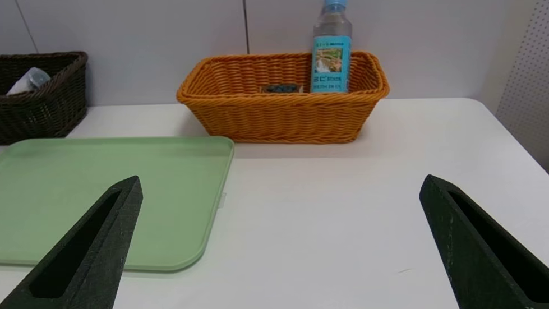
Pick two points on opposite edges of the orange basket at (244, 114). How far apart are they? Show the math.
True size ≈ 26.7 cm
Edge pixels: (179, 101), (384, 96)
Apparent size = √((384 - 179)² + (101 - 96)²) = 205 px
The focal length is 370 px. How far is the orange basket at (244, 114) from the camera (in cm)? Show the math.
Depth = focal length · true size / apparent size = 370 · 26.7 / 205 = 48.2 cm
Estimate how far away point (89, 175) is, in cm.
51.9
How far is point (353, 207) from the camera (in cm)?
42.2
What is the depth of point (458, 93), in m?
0.632
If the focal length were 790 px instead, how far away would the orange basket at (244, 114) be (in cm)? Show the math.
Depth = focal length · true size / apparent size = 790 · 26.7 / 205 = 102.9 cm
